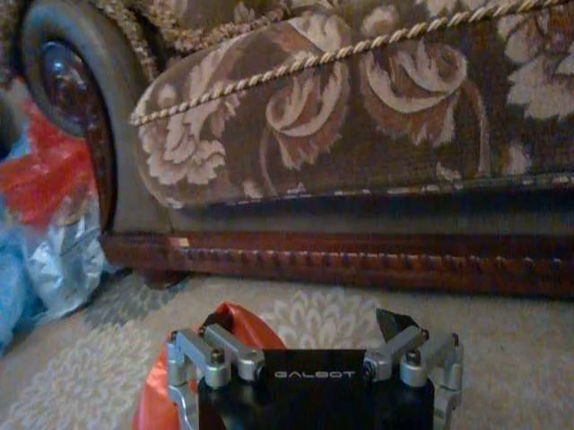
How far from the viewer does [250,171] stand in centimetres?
50.9

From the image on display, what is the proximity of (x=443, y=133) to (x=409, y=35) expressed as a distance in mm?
109

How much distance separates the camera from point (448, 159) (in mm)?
399

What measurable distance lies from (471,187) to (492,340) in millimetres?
295

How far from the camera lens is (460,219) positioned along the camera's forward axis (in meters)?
0.523

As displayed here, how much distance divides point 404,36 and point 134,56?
0.564 meters

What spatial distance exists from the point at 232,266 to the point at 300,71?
0.409m

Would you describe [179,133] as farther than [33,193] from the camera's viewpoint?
No

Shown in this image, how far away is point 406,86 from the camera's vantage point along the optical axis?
395mm

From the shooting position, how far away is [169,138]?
0.548 metres

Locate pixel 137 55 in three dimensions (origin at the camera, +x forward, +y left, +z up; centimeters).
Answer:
(63.9, 33.7, 27.5)

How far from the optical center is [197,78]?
0.518 meters

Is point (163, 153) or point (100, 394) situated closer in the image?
point (163, 153)

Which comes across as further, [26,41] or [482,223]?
[26,41]

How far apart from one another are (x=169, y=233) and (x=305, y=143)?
18.48 inches

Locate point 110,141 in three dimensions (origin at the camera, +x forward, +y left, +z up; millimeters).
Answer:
(689, 427, 144)

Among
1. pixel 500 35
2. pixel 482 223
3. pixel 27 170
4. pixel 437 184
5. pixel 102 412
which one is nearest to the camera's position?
pixel 500 35

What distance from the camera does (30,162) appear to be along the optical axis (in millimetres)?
828

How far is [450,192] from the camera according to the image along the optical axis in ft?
1.409

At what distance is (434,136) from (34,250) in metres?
1.043

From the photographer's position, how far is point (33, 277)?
83.0 centimetres

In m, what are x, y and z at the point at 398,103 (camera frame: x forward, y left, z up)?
(0.403, -0.151, 0.123)

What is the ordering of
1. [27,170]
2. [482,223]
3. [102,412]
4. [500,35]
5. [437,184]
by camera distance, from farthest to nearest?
[27,170]
[102,412]
[482,223]
[437,184]
[500,35]
